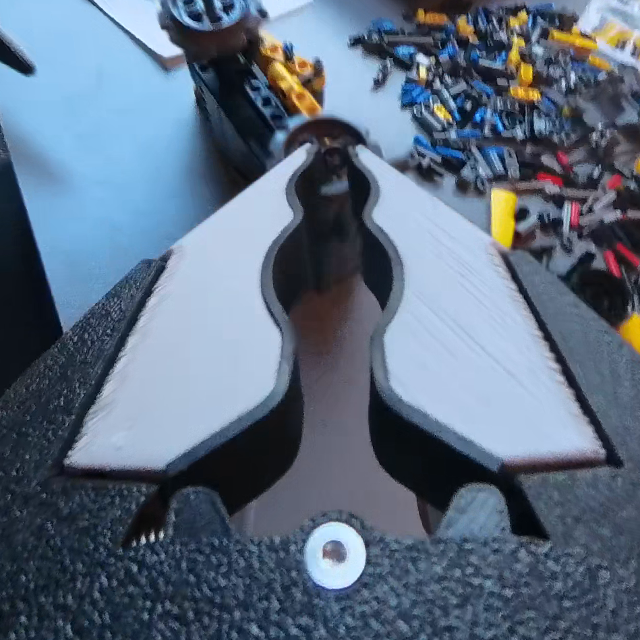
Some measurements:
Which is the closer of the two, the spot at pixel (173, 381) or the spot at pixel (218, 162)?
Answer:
The spot at pixel (173, 381).
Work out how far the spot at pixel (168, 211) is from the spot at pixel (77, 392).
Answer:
Approx. 8.0 inches.
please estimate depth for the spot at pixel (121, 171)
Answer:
Approx. 10.5 inches.
